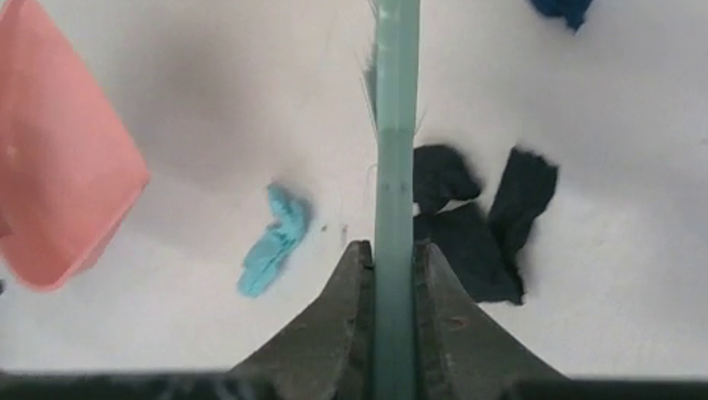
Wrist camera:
> What's the extra depth of the spot at pixel (x=551, y=201) beyond the spot at pixel (x=385, y=17) in metres? Just the number.
0.249
> what is distance of the spot at pixel (x=652, y=335) to the camera
Measure in metres. Just the number.
0.345
> camera to the spot at pixel (x=693, y=20) distance pls
Measure in metres. Just the number.
0.332
> How much more distant from the viewpoint is the spot at pixel (x=256, y=301) than the spot at pixel (x=385, y=251) in metres? Just the number.
0.363
> How much distance separates the camera from the spot at pixel (x=139, y=314) in metres? Just the number.
0.547
> distance from the spot at pixel (x=385, y=17) to the spot at pixel (x=139, y=314) in metres? Just the number.
0.476
